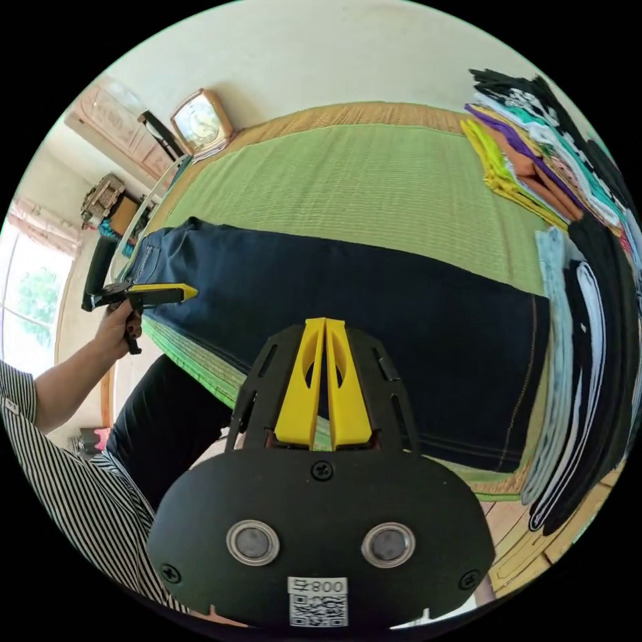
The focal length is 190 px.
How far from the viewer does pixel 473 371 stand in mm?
224

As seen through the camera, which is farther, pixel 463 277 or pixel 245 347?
pixel 245 347

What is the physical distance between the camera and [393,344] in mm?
267

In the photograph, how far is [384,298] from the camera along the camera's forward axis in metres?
0.288

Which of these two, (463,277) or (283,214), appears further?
(283,214)

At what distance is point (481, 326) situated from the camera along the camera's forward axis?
0.233m

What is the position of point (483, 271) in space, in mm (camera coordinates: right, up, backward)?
(281, 101, -256)

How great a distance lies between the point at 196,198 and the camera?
615mm

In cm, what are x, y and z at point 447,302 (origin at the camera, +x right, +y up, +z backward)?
(19.0, 4.1, -25.8)

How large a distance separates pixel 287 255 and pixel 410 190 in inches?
12.41

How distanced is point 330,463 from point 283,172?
692 millimetres

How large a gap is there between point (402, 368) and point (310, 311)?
17.3 centimetres

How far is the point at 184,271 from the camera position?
454 mm

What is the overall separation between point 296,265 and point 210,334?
0.771 ft

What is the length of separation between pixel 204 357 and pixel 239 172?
715mm

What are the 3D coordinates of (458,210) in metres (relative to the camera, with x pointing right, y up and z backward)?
(0.281, 0.249, -0.292)

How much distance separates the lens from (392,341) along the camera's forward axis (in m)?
0.269

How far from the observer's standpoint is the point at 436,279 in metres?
0.271

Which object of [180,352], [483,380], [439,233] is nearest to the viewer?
[483,380]

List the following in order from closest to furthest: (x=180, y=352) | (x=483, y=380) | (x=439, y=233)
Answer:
1. (x=483, y=380)
2. (x=439, y=233)
3. (x=180, y=352)

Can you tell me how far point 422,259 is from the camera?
28.4 centimetres

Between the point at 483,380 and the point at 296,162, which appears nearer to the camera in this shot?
the point at 483,380

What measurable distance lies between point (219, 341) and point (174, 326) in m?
0.205
